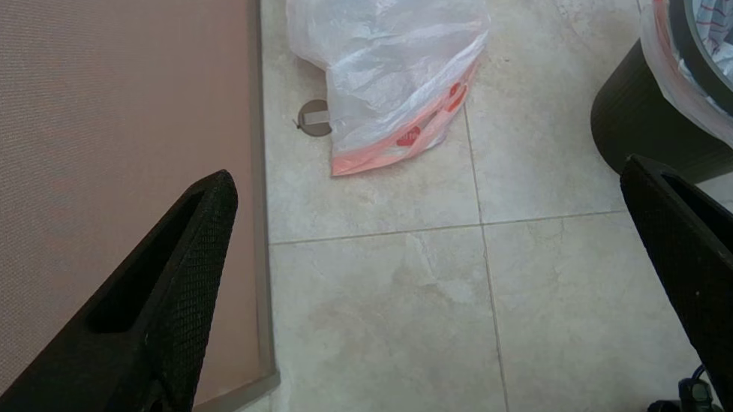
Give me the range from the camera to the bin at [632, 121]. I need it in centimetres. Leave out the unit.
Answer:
59.2
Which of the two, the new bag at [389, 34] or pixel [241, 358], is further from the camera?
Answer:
new bag at [389, 34]
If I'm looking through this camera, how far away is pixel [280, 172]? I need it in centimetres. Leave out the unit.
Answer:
69.3
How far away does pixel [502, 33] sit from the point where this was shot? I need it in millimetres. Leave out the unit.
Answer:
760
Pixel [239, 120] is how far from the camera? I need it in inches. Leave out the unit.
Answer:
24.2
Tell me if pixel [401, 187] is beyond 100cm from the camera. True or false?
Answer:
False.
